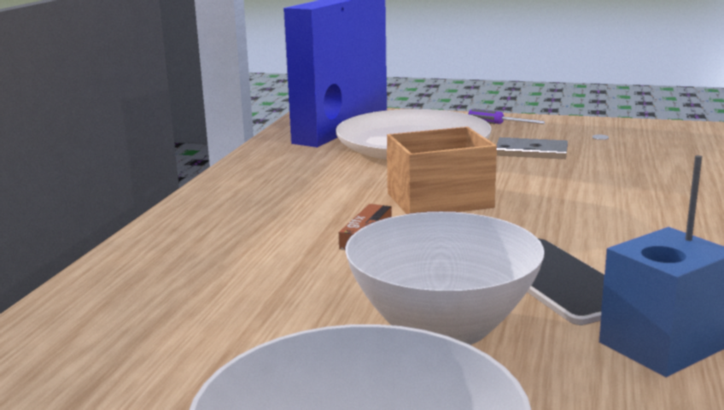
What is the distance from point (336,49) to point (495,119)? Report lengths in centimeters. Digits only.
26.3

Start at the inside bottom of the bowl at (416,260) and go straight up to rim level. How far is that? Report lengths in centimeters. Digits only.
6.3

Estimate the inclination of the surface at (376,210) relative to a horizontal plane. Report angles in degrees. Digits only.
0

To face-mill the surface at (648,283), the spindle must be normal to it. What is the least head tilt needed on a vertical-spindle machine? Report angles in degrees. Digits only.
90

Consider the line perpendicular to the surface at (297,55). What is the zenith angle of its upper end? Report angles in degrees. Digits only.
90

